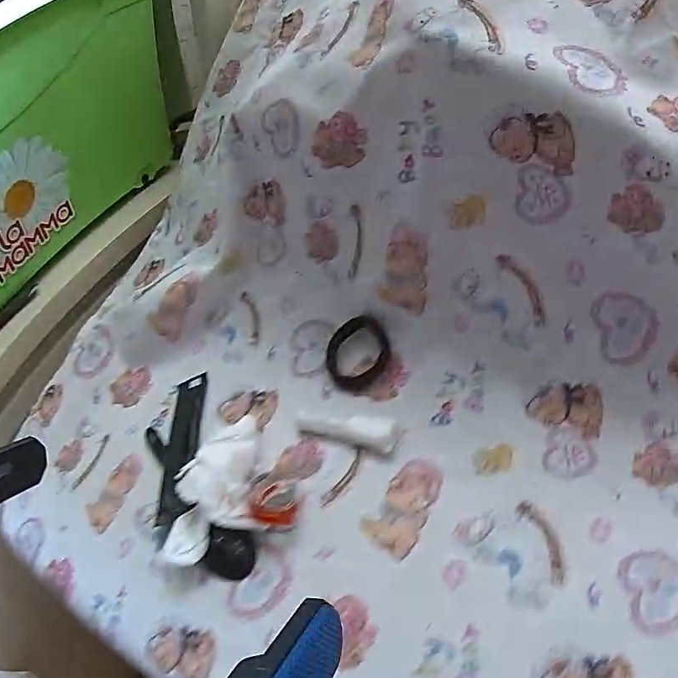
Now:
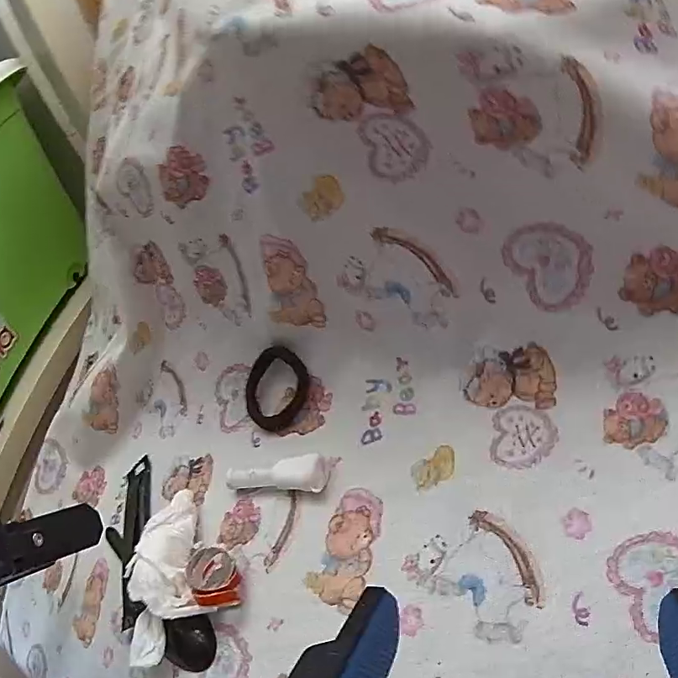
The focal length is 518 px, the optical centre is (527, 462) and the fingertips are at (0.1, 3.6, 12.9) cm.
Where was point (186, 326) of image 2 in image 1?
[281, 269]
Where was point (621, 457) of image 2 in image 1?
[642, 490]
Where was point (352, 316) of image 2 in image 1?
[450, 315]
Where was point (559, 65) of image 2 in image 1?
out of view
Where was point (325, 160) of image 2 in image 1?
[481, 183]
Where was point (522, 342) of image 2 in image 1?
[583, 380]
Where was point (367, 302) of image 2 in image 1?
[469, 309]
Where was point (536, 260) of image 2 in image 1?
[615, 320]
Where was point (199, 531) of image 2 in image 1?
[258, 456]
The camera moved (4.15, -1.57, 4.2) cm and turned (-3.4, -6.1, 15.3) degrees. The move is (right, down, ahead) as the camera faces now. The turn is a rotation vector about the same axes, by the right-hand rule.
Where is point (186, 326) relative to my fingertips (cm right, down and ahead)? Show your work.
Match in image 1: (281, 269)
Lens distortion: too large to triangulate
Depth ≈ 22.6 cm
Right of the camera ≈ -18.2 cm
Down from the camera ≈ -7.3 cm
Offset = (right, down, depth) - fingertips = (-18.2, -7.3, 22.6) - (0.1, 3.6, 12.9) = (-18.3, -10.9, 9.7) cm
Between the fingers? no
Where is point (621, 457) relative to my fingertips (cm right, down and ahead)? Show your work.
Match in image 1: (642, 490)
Lens distortion: small
Corrected for the turn = (642, 490) rotated by (3.4, 6.1, -15.3) degrees = (700, 420)
Parallax in x = 700 - 621 = 79 px
Pixels from centre = 700 - 527 = 173 px
Depth = (focal length × move right - pixels from centre × move ahead) / parallax = (518 × 4.15 - 173 × 4.2) / 79 = (2149.7 - 726.6) / 79 = 1423.1 / 79 = 18.0 cm
Right of the camera = (x - centre x) × depth / focal length = (621 - 527) × 18.0 / 518 = 3.3 cm
Down from the camera = (y - centre y) × depth / focal length = (457 - 462) × 18.0 / 518 = -0.2 cm
Offset = (right, down, depth) - fingertips = (3.3, -0.2, 18.0) - (0.1, 3.6, 12.9) = (3.2, -3.8, 5.1) cm
Between the fingers? no
